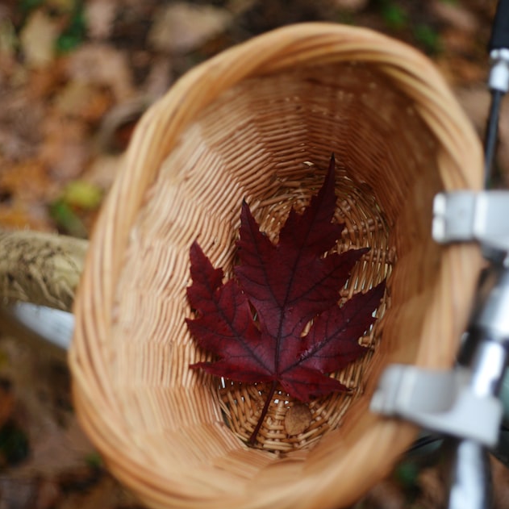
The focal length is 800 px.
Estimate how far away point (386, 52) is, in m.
0.43
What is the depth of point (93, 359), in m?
0.42
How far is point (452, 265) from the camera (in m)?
0.38
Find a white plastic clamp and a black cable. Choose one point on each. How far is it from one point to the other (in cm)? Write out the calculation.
White plastic clamp: at (438, 402), depth ≈ 36.5 cm
Black cable: at (491, 136), depth ≈ 42.8 cm
Offset across the image ≈ 13.8 cm
Depth offset = 42.8 − 36.5 = 6.3 cm
Distance = √(offset across the image² + depth offset²) = √(13.8² + 6.3²) = 15.2 cm
